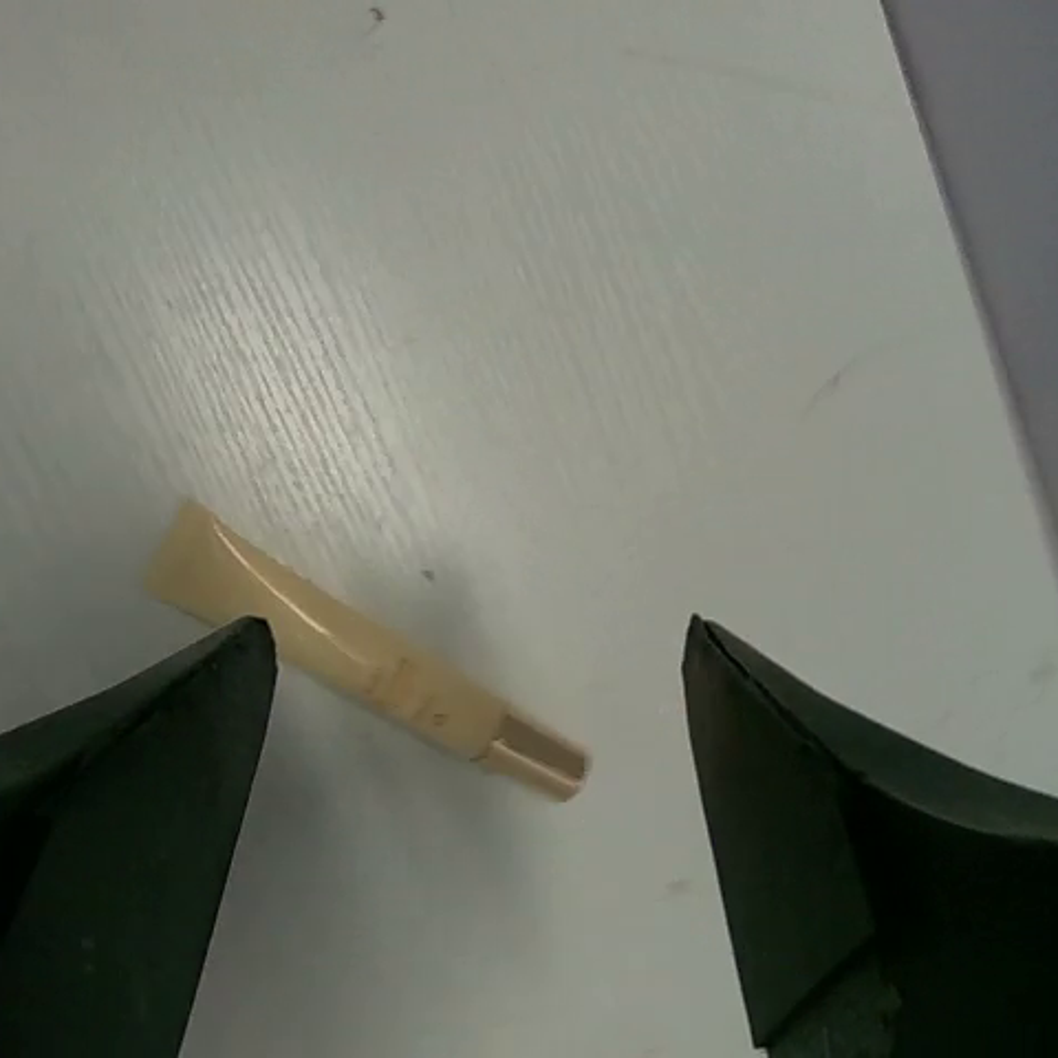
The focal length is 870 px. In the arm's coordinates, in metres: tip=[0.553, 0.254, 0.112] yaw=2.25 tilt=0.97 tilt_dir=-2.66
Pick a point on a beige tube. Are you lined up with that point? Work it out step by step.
Beige tube: pixel (208, 571)
Going straight down, the gripper lands at: (398, 620)
Error right in the picture ~ -0.050 m
Error up in the picture ~ 0.012 m
Picture right, in the arm's axes = (cos(yaw), sin(yaw)) = (cos(2.25), sin(2.25)) = (-0.628, 0.778)
Picture up, in the arm's axes = (-sin(yaw), cos(yaw)) = (-0.778, -0.628)
Move = error right * picture right + error up * picture up = -0.050 * (-0.628, 0.778) + 0.012 * (-0.778, -0.628) = (0.022, -0.046) m
New position = tip + move = (0.553, 0.254) + (0.022, -0.046) = (0.575, 0.208) m
Distance to move = sqrt(0.022**2 + (-0.046)**2) = 0.051 m
Lined up (within 0.02 m)? 0.051 >= 0.02, so no
